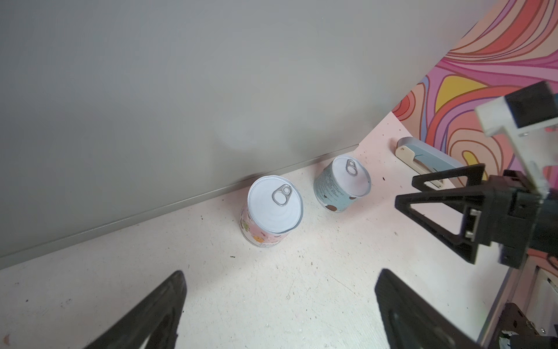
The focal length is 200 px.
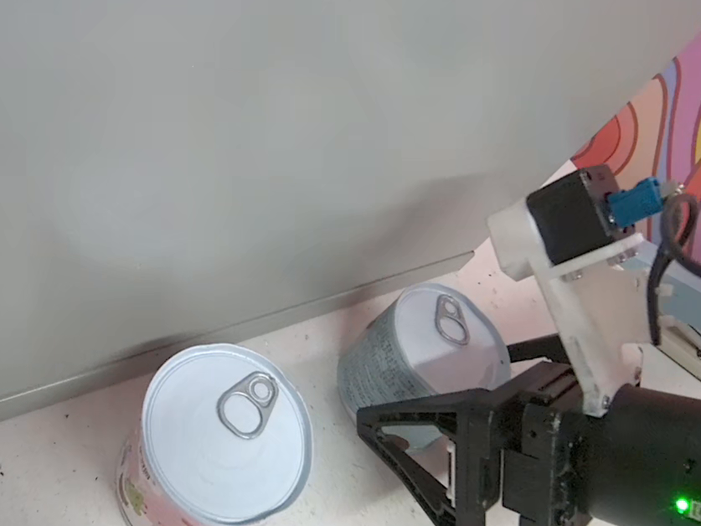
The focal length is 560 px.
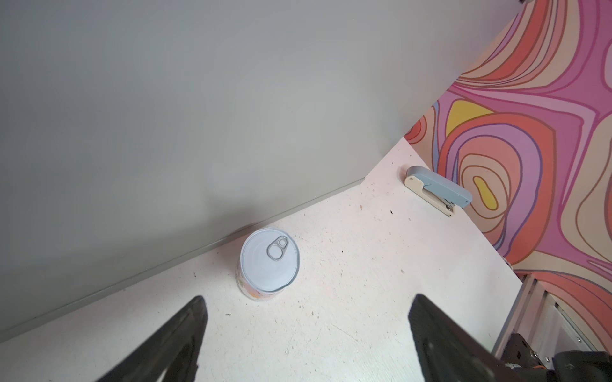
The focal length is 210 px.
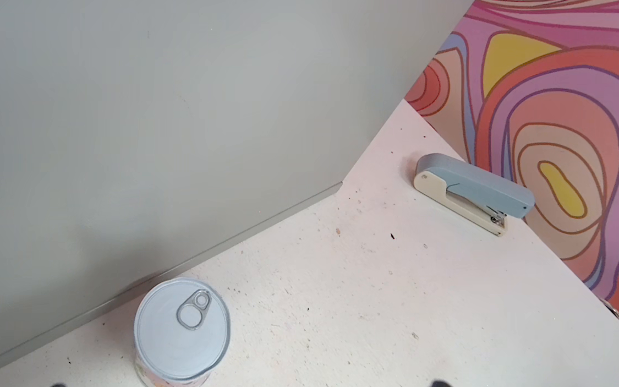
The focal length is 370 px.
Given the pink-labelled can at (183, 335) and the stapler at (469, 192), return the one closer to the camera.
Going with the pink-labelled can.

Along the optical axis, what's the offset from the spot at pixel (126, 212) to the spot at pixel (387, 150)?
By about 39.2 centimeters.

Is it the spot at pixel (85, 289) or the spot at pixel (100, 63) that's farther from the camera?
It's the spot at pixel (85, 289).

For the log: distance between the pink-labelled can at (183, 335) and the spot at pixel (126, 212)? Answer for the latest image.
I get 10.7 centimeters.

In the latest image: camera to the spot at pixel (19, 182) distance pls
That's 14.3 centimeters.

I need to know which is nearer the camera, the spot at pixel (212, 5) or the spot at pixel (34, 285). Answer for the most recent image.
The spot at pixel (212, 5).

